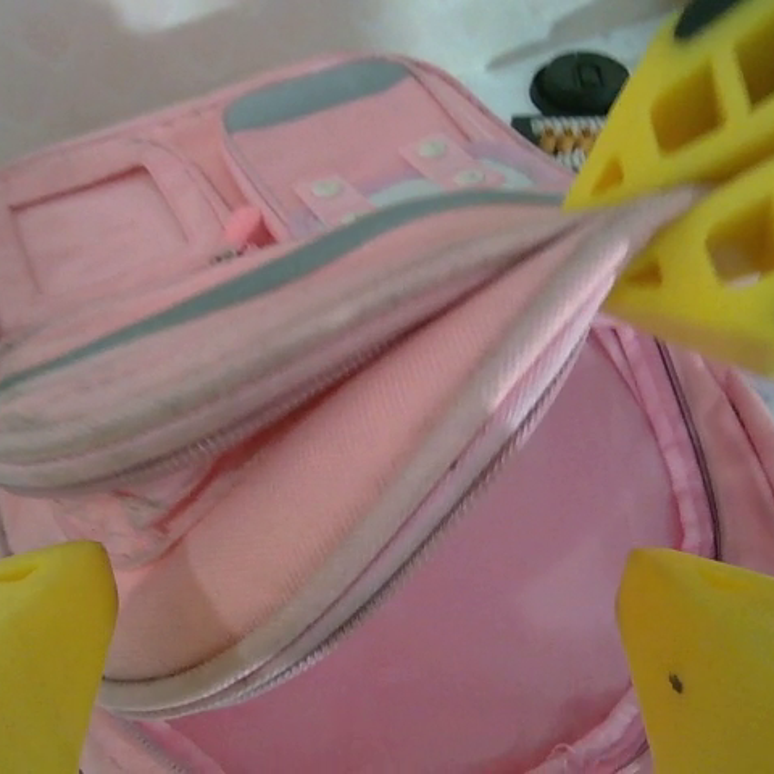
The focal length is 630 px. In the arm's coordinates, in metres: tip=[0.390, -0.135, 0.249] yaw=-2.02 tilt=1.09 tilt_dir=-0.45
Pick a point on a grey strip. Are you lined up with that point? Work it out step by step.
Grey strip: at (307, 95)
Going straight down, the gripper lands at: (367, 580)
Error right in the picture ≈ -0.035 m
Error up in the picture ≈ 0.296 m
Picture right, in the arm's axes = (cos(yaw), sin(yaw)) = (cos(-2.02), sin(-2.02)) = (-0.434, -0.901)
Picture up, in the arm's axes = (-sin(yaw), cos(yaw)) = (0.901, -0.434)
Move = error right · picture right + error up · picture up = -0.035 · (-0.434, -0.901) + 0.296 · (0.901, -0.434) = (0.282, -0.097) m
Target = tip + move = (0.390, -0.135) + (0.282, -0.097) = (0.672, -0.232) m
Distance to move = √(0.282² + (-0.097)²) = 0.298 m
Lined up (within 0.02 m)? 0.298 ≥ 0.02, so no
